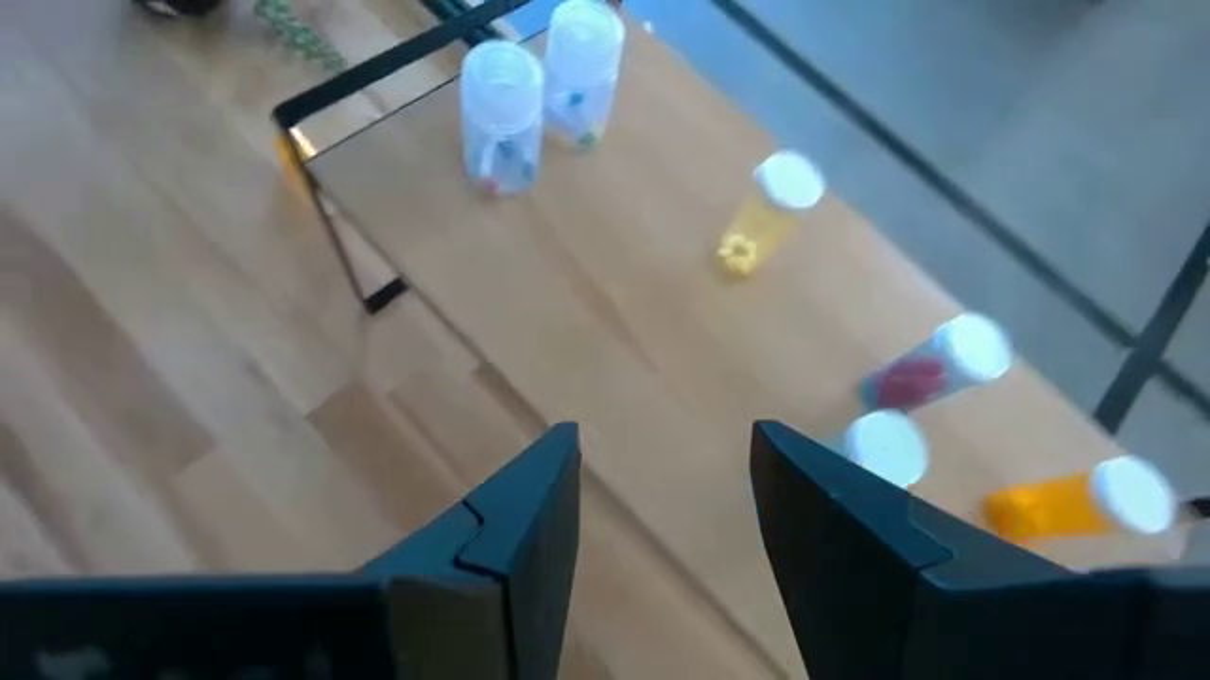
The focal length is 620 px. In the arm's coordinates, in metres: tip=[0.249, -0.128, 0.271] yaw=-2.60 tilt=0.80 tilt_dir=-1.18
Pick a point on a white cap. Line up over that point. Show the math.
White cap: at (1131, 492)
Where the gripper would land: (562, 566)
Error right in the image ≈ 0.185 m
Error up in the image ≈ 0.013 m
Image right, in the arm's axes = (cos(yaw), sin(yaw)) = (cos(-2.60), sin(-2.60)) = (-0.857, -0.516)
Image up, in the arm's axes = (-sin(yaw), cos(yaw)) = (0.516, -0.857)
Move = error right · image right + error up · image up = 0.185 · (-0.857, -0.516) + 0.013 · (0.516, -0.857) = (-0.152, -0.107) m
Goal = tip + move = (0.249, -0.128) + (-0.152, -0.107) = (0.097, -0.235) m
Distance to move = √((-0.152)² + (-0.107)²) = 0.186 m
Lined up to begin with (within 0.02 m)? 0.186 ≥ 0.02, so no
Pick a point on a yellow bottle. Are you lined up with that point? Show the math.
Yellow bottle: at (787, 180)
Where the gripper would land: (562, 566)
Error right in the image ≈ 0.068 m
Error up in the image ≈ 0.130 m
Image right, in the arm's axes = (cos(yaw), sin(yaw)) = (cos(-2.60), sin(-2.60)) = (-0.857, -0.516)
Image up, in the arm's axes = (-sin(yaw), cos(yaw)) = (0.516, -0.857)
Move = error right · image right + error up · image up = 0.068 · (-0.857, -0.516) + 0.130 · (0.516, -0.857) = (0.009, -0.146) m
Goal = tip + move = (0.249, -0.128) + (0.009, -0.146) = (0.258, -0.274) m
Distance to move = √(0.009² + (-0.146)²) = 0.146 m
Lined up (within 0.02 m)? 0.146 ≥ 0.02, so no
